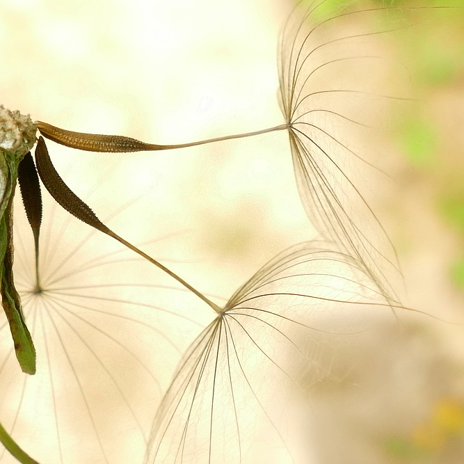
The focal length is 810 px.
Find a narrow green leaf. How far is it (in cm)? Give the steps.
Pixel: (15, 309)
Opposite edges: (7, 210), (26, 373)
Apparent size = √((26 - 7)² + (373 - 210)²) = 164 px
Physical size ≈ 1.9 cm
Depth = focal length × physical size / apparent size = 810 × 1.9 / 164 = 9.4 cm
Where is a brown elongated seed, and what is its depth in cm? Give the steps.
Pixel: (127, 142)
Opposite edges: (44, 136), (288, 127)
Apparent size = √((288 - 44)² + (136 - 127)²) = 244 px
Physical size ≈ 2.9 cm
Depth = focal length × physical size / apparent size = 810 × 2.9 / 244 = 9.6 cm
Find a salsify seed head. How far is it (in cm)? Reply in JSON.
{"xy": [4, 128], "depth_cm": 8.9}
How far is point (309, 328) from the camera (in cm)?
10.7
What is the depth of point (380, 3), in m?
0.109
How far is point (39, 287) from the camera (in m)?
0.127
